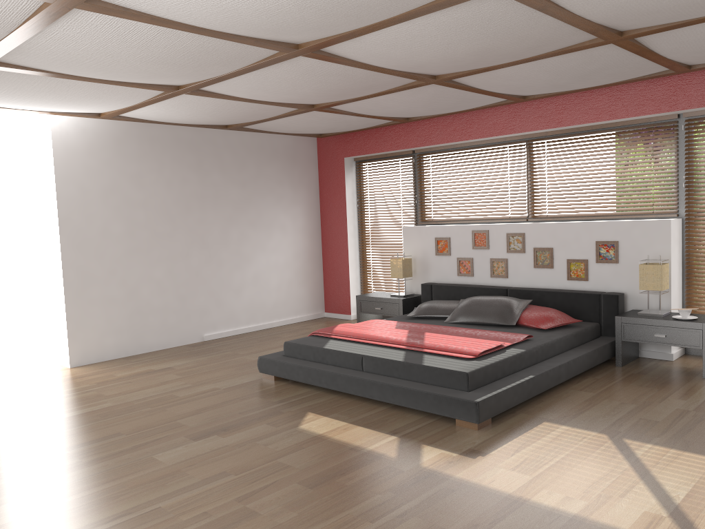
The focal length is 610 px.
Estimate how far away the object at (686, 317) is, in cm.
482.3
